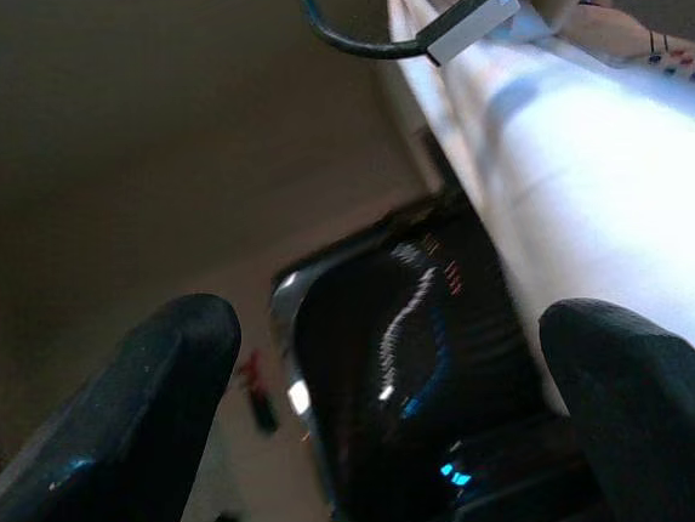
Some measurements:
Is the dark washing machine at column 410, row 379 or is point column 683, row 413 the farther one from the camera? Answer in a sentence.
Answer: The dark washing machine at column 410, row 379 lies farther out.
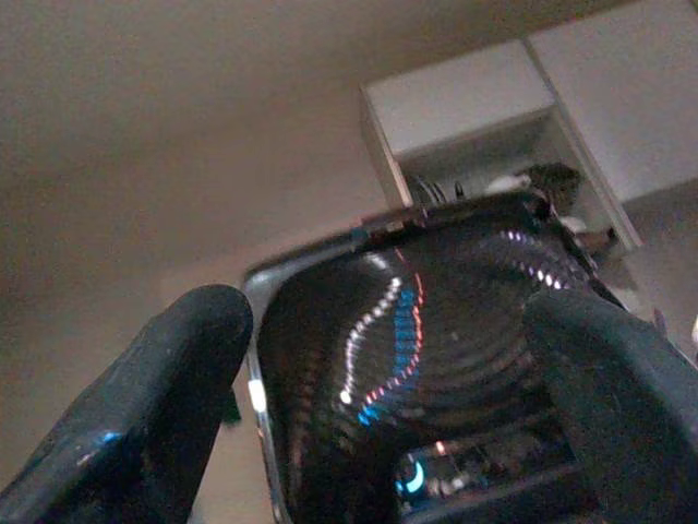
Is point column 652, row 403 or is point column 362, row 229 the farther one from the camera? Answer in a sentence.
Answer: Point column 362, row 229 lies farther out.
